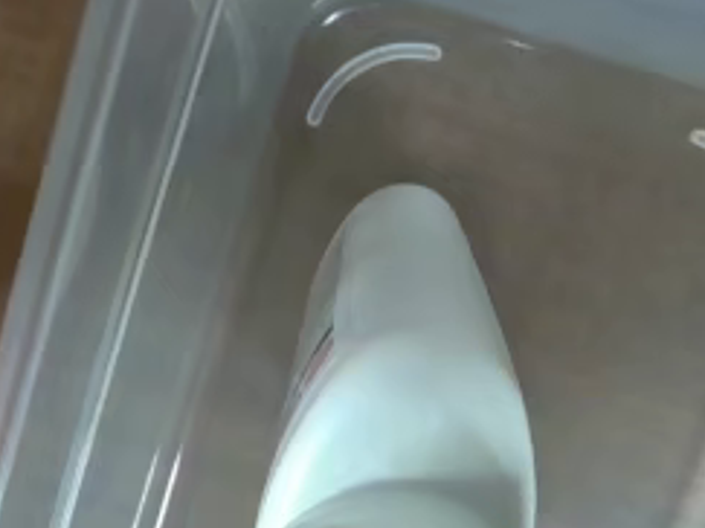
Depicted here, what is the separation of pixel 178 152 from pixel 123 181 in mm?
14

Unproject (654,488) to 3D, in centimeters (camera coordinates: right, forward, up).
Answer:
(6.7, 20.8, -5.0)

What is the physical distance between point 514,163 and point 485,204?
0.034 feet

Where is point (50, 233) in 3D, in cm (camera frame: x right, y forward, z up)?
(-6.8, 21.1, 0.7)

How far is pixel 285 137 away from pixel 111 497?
0.303ft

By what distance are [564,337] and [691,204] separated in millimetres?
39

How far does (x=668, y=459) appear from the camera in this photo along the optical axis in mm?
207

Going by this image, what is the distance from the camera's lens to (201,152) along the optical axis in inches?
8.15

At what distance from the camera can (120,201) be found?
0.686 ft

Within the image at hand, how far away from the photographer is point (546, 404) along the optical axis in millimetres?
207

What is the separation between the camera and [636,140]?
0.20 metres

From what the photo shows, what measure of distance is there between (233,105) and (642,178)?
3.49 inches

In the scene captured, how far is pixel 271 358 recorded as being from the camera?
0.21 metres

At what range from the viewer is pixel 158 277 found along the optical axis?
210 mm

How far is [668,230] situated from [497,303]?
3.9 cm

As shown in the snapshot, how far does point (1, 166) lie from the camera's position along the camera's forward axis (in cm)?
21.0

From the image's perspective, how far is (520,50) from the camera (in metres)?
0.20

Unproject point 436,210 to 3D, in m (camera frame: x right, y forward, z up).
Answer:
(0.018, 0.200, 0.011)
